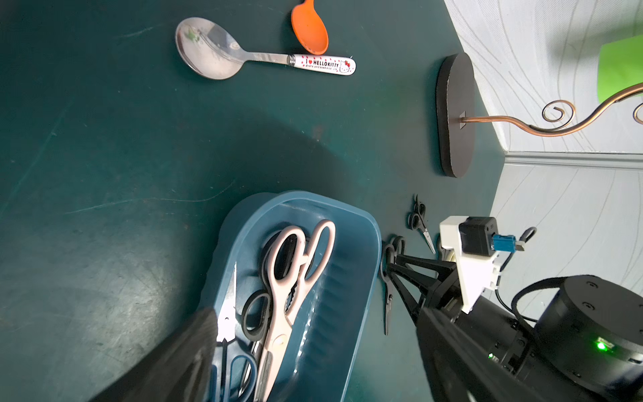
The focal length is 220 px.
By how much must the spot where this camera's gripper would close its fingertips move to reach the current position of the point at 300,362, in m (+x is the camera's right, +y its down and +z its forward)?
(-0.021, 0.137, 0.174)

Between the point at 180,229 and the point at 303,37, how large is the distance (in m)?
0.187

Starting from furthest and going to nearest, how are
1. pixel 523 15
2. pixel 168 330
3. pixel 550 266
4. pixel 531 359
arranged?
1. pixel 550 266
2. pixel 523 15
3. pixel 531 359
4. pixel 168 330

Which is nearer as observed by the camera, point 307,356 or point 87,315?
point 87,315

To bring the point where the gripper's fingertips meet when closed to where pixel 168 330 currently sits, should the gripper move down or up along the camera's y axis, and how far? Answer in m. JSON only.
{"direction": "down", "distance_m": 0.051}

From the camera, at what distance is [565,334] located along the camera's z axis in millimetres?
178

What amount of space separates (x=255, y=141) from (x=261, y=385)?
0.228 m

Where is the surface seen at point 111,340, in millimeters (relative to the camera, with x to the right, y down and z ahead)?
(-147, 96, 159)

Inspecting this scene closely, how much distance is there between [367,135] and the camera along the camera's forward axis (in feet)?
0.966

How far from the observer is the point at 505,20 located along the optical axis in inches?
15.01

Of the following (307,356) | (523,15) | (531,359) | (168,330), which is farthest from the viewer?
(523,15)

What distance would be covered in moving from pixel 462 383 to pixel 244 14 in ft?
0.813

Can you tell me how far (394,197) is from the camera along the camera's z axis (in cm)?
35.4

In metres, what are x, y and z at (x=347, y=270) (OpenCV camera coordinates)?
(0.033, 0.081, 0.258)

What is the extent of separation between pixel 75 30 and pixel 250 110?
10.7cm

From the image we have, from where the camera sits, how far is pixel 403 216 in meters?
0.378

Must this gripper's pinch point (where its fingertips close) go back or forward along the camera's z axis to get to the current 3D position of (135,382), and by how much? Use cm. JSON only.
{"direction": "back", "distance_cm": 3.8}

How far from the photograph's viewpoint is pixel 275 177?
0.723 ft

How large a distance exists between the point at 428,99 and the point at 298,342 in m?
0.391

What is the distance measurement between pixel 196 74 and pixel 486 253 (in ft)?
0.953

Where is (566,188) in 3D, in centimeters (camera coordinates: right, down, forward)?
(68.2, -1.8, 61.8)

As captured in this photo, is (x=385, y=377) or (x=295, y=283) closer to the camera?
(x=295, y=283)

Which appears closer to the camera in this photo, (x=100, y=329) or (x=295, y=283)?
(x=100, y=329)

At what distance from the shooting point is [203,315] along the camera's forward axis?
0.084 metres

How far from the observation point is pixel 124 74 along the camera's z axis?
143mm

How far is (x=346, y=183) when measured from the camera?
28.4 centimetres

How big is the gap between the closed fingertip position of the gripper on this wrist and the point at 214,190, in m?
0.138
